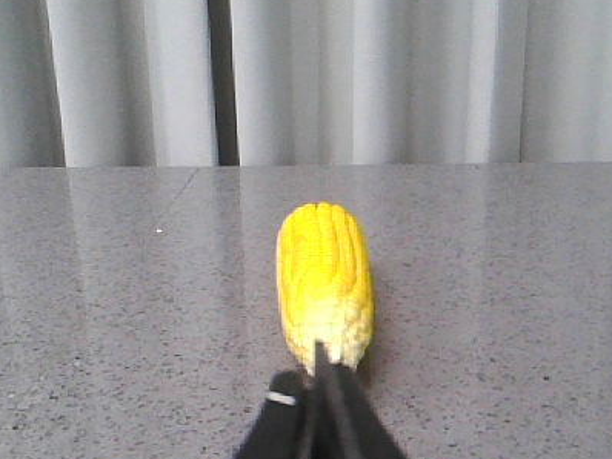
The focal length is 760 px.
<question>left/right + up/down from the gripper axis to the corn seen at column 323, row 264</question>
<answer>The gripper should go 0.5 centimetres right and 7.9 centimetres down.</answer>
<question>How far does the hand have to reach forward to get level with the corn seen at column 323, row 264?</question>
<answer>23.8 centimetres along the approach axis.</answer>
